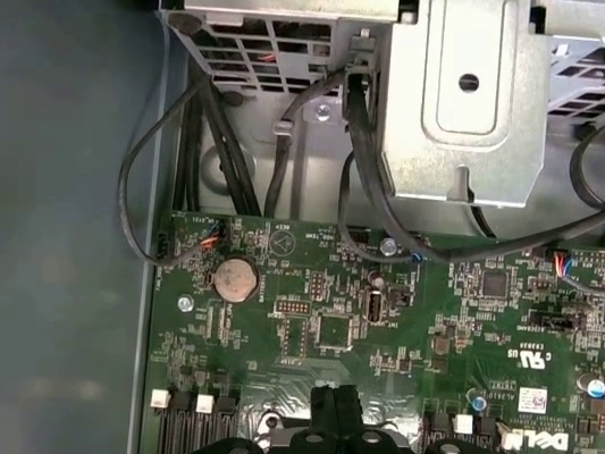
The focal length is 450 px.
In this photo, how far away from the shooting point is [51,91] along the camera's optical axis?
12.8 cm

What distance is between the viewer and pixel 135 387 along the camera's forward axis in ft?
0.692

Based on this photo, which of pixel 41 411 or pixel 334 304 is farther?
pixel 334 304

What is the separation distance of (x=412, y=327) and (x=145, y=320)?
0.127 m

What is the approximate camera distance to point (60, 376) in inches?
5.84

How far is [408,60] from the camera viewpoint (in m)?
0.133

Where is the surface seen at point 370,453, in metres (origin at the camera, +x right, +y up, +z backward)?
(0.015, -0.051, -0.101)

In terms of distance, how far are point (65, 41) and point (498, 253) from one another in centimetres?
18.8

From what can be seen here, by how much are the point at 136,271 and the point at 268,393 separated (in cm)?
8.4

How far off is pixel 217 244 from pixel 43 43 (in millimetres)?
103

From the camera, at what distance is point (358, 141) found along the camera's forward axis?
0.144 m

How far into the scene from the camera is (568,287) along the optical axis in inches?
8.33

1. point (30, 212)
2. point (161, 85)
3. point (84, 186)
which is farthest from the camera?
point (161, 85)

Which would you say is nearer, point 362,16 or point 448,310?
point 362,16

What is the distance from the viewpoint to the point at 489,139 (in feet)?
0.433

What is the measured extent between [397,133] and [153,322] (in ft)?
0.495

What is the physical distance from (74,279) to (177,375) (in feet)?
0.286

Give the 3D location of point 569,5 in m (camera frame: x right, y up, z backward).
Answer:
(0.081, 0.067, -0.133)

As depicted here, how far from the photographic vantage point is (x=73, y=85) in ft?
0.453

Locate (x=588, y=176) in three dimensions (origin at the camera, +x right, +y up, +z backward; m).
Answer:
(0.145, 0.026, -0.225)

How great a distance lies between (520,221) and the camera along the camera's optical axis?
8.85 inches

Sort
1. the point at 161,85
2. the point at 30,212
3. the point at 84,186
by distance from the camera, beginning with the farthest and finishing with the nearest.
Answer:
1. the point at 161,85
2. the point at 84,186
3. the point at 30,212

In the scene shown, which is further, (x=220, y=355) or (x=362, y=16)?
(x=220, y=355)
